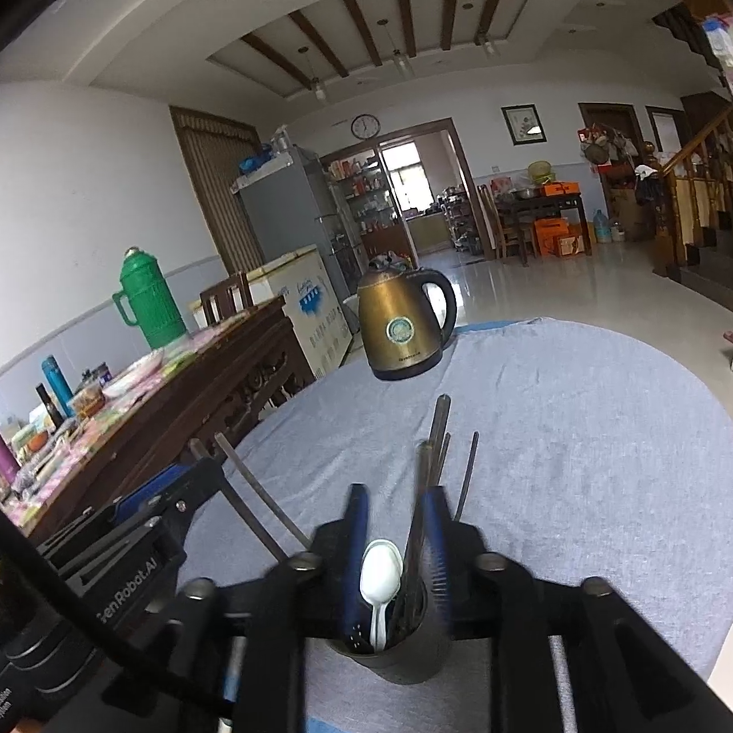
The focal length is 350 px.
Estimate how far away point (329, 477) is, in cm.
50.8
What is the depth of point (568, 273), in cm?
295.2
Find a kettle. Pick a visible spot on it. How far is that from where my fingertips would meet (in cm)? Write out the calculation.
Where the fingertips would meet: pixel (395, 499), depth ≈ 12.9 cm
Kettle: pixel (404, 339), depth ≈ 66.6 cm
Ahead = object depth − fingertip depth = 66.6 − 12.9 = 53.7 cm
Right of the fingertips ≈ 2.2 cm
Down from the fingertips ≈ -15.8 cm
Distance = √(ahead² + right² + down²) = √(53.7² + 2.2² + (-15.8)²) = 56.0 cm
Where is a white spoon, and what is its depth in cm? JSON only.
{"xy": [382, 563], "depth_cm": 21.3}
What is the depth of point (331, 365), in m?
2.35
